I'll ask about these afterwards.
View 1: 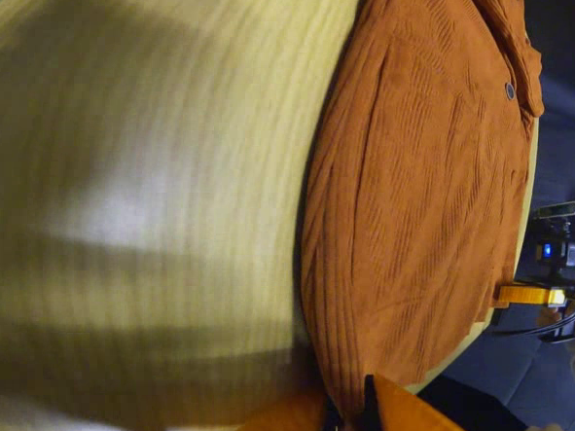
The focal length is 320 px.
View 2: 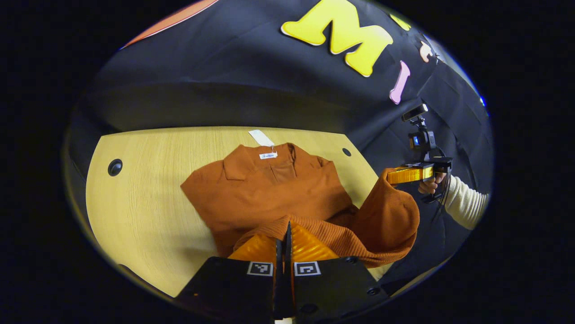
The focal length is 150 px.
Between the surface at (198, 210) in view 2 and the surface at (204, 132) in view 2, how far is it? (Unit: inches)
Roughly 8.0 in.

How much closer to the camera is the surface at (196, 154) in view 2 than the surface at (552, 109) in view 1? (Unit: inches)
10.1 in.

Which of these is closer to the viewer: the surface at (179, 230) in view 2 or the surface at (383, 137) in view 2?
The surface at (179, 230) in view 2.

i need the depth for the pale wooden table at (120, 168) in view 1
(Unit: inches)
Roughly 3.1 in.

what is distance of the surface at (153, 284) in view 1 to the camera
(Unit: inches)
Roughly 3.4 in.

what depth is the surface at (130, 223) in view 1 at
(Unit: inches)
Roughly 3.2 in.

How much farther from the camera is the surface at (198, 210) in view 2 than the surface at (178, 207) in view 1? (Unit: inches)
3.6 in.

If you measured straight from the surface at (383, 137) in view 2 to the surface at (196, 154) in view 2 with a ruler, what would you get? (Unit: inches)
Roughly 30.5 in.

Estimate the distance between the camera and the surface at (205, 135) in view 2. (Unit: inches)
Roughly 11.0 in.

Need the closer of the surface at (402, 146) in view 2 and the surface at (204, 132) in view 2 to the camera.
The surface at (204, 132) in view 2.

